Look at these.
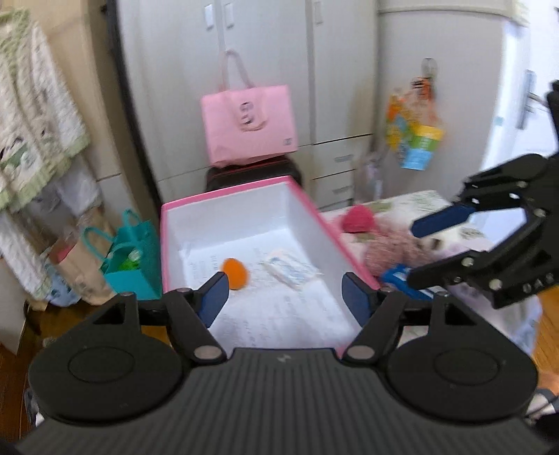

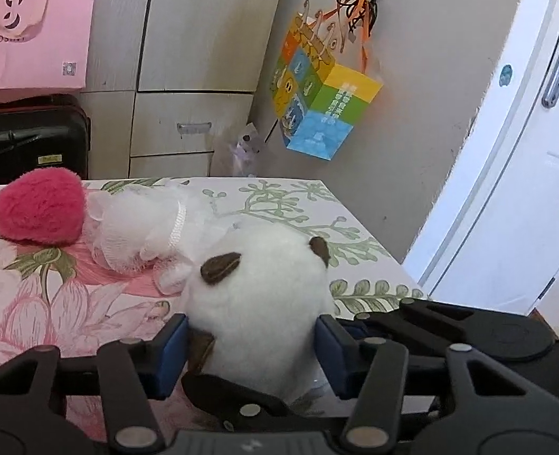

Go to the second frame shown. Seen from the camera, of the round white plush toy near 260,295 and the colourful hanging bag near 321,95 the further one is the colourful hanging bag.
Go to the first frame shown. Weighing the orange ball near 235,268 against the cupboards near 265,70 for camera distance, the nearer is the orange ball.
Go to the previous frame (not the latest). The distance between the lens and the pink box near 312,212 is 36 centimeters.
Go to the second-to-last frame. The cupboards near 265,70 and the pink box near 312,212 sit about 77 centimeters from each other.
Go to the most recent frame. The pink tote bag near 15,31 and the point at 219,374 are 74 centimeters apart.
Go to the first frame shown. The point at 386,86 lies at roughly 105 centimeters from the camera.
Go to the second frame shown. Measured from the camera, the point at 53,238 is 22 centimeters away.
